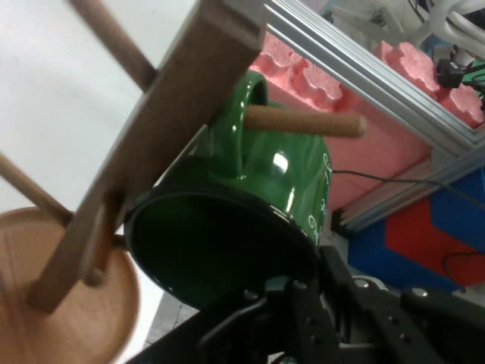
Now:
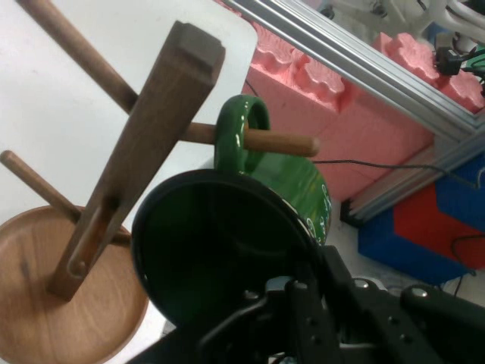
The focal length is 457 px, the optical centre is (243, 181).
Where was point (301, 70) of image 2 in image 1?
[299, 75]
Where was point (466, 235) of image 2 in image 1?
[458, 251]
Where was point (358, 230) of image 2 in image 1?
[348, 241]
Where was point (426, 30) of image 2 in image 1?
[424, 42]
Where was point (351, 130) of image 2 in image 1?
[347, 139]
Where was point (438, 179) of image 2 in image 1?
[433, 193]
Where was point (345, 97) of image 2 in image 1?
[342, 105]
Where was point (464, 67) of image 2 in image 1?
[465, 80]
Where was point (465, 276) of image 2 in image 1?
[454, 292]
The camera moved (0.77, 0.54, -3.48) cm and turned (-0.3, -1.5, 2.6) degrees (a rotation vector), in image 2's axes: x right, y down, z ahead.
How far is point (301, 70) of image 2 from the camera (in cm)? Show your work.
Same point in image 1: (299, 75)
Lens distortion: small
With the camera's turn undone = (299, 75) rotated by (0.3, 1.5, -2.6) degrees = (306, 69)
Parallax in x = 306 - 301 = 5 px, too small to triangulate
Estimated depth ~ 112.2 cm
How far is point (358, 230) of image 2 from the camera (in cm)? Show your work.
Same point in image 1: (348, 241)
Lens distortion: small
With the camera's turn undone = (348, 241) rotated by (0.3, 1.5, -2.6) degrees = (363, 234)
Parallax in x = 363 - 358 = 5 px, too small to triangulate
Estimated depth ~ 141.7 cm
